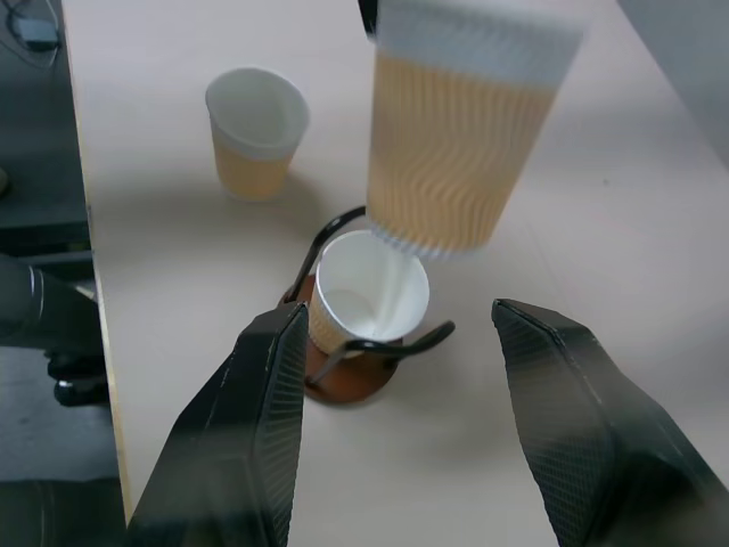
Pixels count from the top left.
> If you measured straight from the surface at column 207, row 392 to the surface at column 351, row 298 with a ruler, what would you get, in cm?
About 25.4 cm
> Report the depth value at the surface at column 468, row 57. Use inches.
About 5.2 in
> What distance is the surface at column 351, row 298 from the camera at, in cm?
About 32.0 cm
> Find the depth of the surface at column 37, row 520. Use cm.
About 41.3 cm
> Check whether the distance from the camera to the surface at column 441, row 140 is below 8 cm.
No
